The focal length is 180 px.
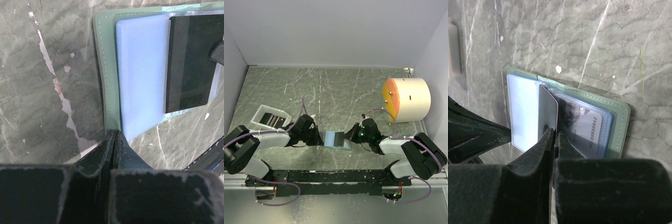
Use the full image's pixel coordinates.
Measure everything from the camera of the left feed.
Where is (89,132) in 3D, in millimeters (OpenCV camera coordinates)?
(-17, 16, 142)

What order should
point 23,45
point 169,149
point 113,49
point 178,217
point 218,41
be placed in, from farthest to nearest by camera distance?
point 169,149 > point 218,41 > point 113,49 > point 23,45 > point 178,217

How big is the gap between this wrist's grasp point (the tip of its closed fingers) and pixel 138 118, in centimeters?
1.9

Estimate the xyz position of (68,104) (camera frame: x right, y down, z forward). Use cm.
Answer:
(-2.9, -0.5, 12.4)

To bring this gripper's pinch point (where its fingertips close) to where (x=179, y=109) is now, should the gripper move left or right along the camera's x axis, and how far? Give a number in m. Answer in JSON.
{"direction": "right", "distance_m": 0.057}

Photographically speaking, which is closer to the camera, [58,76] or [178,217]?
[178,217]

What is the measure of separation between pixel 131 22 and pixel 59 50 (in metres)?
0.048

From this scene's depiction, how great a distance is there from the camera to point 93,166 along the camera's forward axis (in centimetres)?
7.8

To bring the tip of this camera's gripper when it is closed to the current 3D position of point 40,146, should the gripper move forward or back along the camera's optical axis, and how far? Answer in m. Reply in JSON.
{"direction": "back", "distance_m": 0.025}

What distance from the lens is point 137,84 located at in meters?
0.139

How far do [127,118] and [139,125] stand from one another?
0.018 metres

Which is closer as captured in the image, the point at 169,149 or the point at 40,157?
the point at 40,157

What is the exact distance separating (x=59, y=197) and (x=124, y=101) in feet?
0.361

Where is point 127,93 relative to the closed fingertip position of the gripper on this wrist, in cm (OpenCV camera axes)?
(0.1, -3.4, -1.2)

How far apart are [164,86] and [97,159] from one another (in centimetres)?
9.7

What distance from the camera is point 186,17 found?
0.138m

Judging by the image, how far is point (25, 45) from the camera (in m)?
0.097

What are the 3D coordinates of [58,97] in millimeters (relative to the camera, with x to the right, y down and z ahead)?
(-34, -9, 118)

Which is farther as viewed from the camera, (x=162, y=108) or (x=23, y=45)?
(x=162, y=108)

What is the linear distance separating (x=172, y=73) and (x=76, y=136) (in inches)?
3.78

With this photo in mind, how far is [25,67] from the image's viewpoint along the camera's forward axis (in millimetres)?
102

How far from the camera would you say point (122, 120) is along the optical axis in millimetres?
145

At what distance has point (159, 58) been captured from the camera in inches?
5.54

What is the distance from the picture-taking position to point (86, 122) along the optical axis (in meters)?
0.137

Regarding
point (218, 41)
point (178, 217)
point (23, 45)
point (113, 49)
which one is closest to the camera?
point (178, 217)

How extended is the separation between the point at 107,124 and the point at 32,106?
5.6 cm

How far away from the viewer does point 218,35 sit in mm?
161
